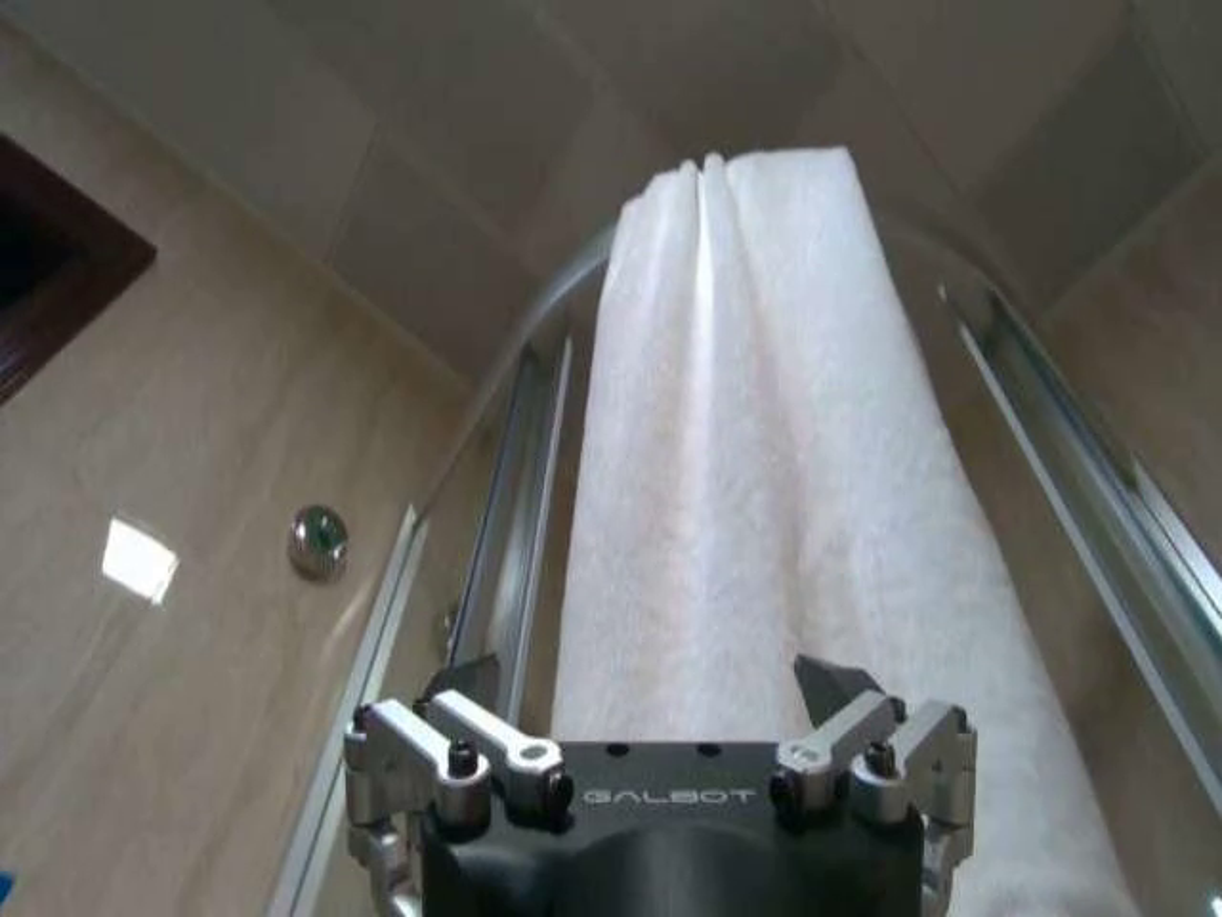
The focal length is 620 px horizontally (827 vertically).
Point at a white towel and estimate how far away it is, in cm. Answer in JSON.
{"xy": [778, 507], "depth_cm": 37.5}
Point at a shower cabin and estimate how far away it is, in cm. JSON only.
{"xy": [1114, 574], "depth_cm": 55.4}
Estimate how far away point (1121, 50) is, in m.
0.988
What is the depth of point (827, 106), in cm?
105.8
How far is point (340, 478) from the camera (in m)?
1.065
